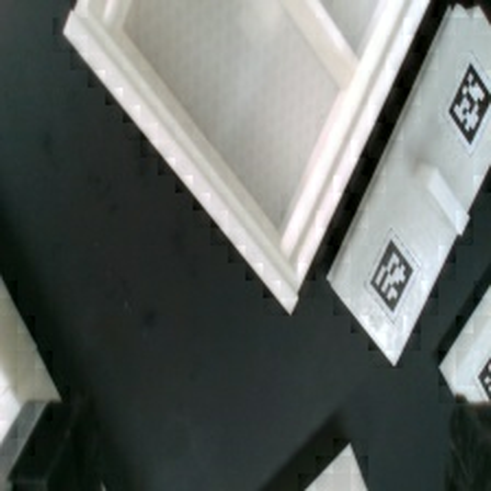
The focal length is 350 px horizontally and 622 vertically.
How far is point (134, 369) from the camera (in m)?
0.23
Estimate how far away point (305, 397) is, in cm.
24.2
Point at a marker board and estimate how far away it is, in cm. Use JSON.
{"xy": [406, 242], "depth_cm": 21.8}
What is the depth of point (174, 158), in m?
0.15
